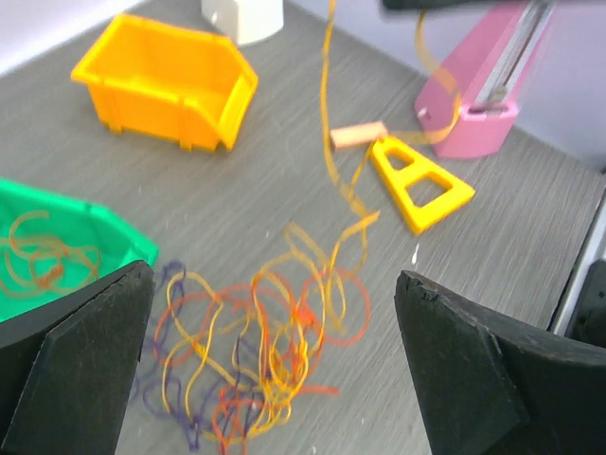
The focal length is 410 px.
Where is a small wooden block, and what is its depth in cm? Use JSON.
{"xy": [358, 135], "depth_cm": 51.8}
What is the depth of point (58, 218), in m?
0.370
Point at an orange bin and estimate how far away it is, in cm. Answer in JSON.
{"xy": [169, 76], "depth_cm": 54.2}
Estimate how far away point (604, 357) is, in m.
0.068
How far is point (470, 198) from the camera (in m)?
0.491
